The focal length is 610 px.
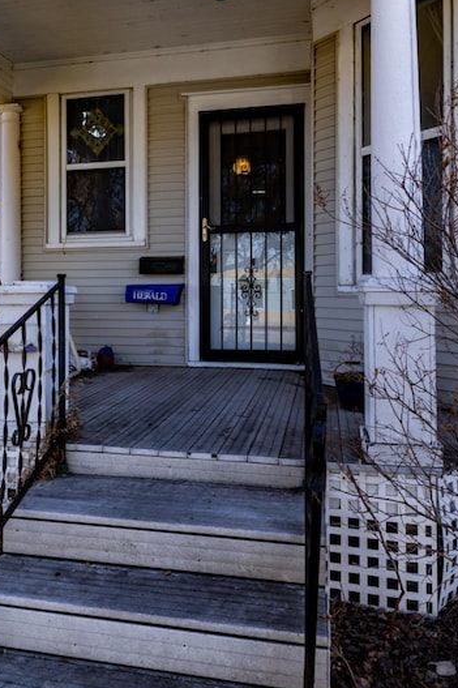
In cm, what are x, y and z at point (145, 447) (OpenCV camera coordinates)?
(-41, 48, 298)

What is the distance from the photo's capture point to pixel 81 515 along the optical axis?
257cm

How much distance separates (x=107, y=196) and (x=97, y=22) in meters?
1.51

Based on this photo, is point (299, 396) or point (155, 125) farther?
point (155, 125)

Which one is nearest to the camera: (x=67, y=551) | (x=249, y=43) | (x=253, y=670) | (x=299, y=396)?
(x=253, y=670)

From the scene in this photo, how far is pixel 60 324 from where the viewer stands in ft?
10.2

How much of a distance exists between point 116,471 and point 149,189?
3217 millimetres

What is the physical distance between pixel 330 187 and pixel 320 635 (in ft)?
10.7

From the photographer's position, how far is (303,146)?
16.9 feet

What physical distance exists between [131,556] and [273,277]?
130 inches

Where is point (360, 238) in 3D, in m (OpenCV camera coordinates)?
(0.91, -0.75, 4.27)

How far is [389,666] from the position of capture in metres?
2.40

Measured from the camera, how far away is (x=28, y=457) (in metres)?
2.99

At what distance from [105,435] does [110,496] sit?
512 mm

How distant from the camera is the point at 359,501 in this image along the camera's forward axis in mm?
2746

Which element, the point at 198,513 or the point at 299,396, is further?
the point at 299,396

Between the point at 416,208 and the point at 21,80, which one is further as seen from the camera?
the point at 21,80

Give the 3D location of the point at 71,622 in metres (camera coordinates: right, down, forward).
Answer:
(-0.56, 0.96, 2.22)

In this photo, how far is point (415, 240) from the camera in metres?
2.72

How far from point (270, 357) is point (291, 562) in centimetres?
313

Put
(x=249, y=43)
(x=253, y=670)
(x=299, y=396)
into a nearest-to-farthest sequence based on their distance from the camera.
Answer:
(x=253, y=670)
(x=299, y=396)
(x=249, y=43)

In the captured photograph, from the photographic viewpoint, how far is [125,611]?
2.20 m

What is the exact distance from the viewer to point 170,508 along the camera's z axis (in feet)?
8.56
